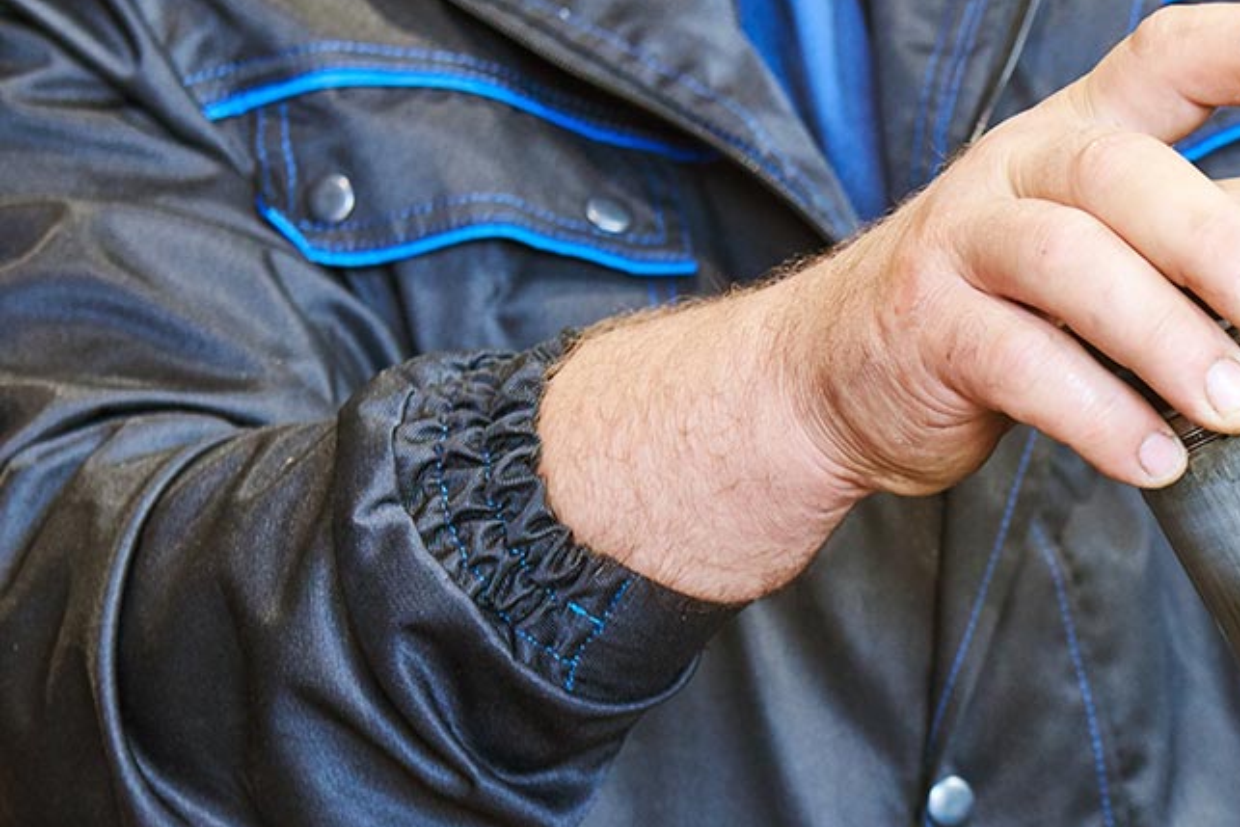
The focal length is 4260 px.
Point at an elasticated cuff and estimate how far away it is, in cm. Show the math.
Location: (533, 544)
Edge pixels: (425, 388), (648, 696)
Apparent size = √((648 − 425)² + (696 − 388)²) = 380 px
Physical size ≈ 8.2 cm
Depth = focal length × physical size ÷ apparent size = 4260 × 8.2 ÷ 380 = 91.9 cm
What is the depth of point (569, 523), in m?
0.915
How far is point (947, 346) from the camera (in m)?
0.853
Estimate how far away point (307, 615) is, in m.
0.919
